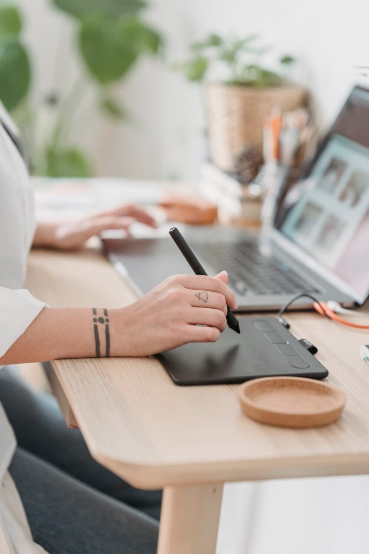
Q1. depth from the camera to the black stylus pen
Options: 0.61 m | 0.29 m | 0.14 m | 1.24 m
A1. 1.24 m

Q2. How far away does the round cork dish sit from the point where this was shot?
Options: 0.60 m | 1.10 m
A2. 1.10 m

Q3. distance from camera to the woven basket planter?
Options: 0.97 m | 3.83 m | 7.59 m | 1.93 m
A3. 1.93 m

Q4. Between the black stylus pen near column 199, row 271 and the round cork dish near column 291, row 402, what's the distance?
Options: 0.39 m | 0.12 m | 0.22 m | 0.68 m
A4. 0.22 m

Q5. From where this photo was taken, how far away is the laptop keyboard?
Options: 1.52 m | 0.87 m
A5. 1.52 m

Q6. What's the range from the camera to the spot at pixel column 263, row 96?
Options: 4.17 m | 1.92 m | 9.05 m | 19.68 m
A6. 1.92 m

